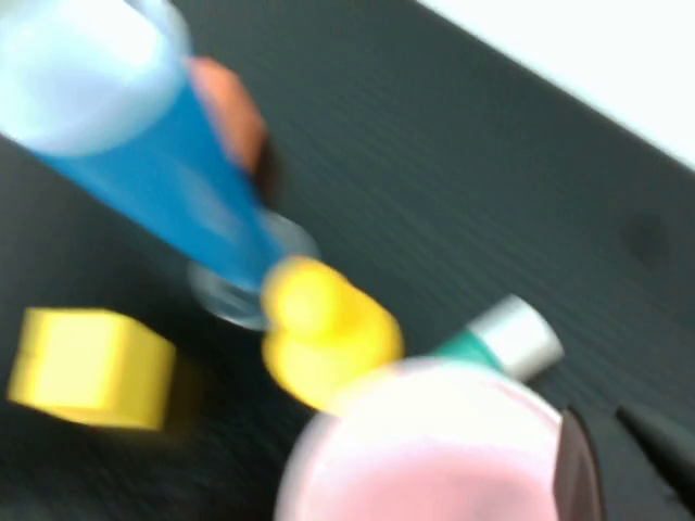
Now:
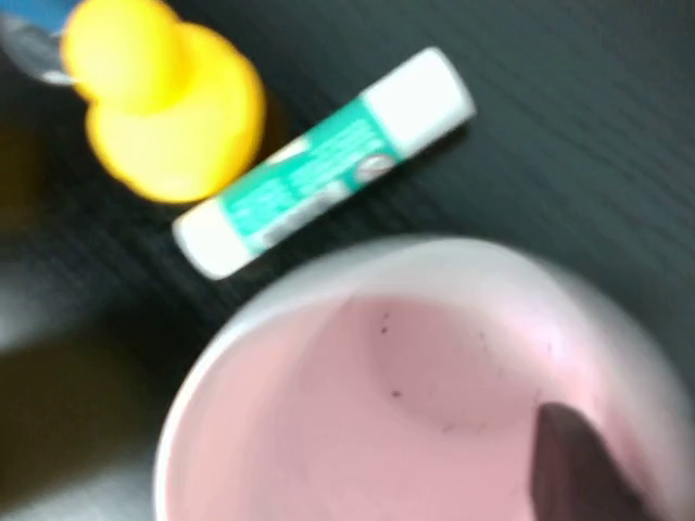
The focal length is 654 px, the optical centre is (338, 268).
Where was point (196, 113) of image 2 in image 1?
[352, 344]
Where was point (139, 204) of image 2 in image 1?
[293, 415]
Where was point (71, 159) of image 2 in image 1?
[242, 380]
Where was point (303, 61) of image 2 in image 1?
[420, 310]
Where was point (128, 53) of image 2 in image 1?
[318, 303]
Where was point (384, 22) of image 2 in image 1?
[480, 285]
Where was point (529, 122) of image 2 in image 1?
[597, 356]
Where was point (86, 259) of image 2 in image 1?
[246, 460]
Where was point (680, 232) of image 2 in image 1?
out of view
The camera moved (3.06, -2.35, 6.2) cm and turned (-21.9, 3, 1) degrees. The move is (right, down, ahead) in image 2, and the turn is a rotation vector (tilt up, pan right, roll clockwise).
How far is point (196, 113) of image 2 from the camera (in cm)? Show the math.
In image 1: (352, 344)
Lens distortion: small
Corrected for the turn = (352, 344) rotated by (21.9, -3, -1) degrees = (316, 89)
Parallax in x = 316 − 196 = 120 px
Pixels from centre = 316 − 338 = -22 px
Depth = (focal length × move right − pixels from centre × move ahead) / parallax = (654 × 3.06 − (-22) × 6.2) / 120 = (2001.24 − (-136.4)) / 120 = 2137.64 / 120 = 17.8 cm
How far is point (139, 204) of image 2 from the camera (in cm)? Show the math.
In image 1: (293, 415)
Lens distortion: small
Corrected for the turn = (293, 415) rotated by (21.9, -3, -1) degrees = (259, 163)
Parallax in x = 259 − 139 = 120 px
Pixels from centre = 259 − 338 = -79 px
Depth = (focal length × move right − pixels from centre × move ahead) / parallax = (654 × 3.06 − (-79) × 6.2) / 120 = (2001.24 − (-489.8)) / 120 = 2491.04 / 120 = 20.8 cm
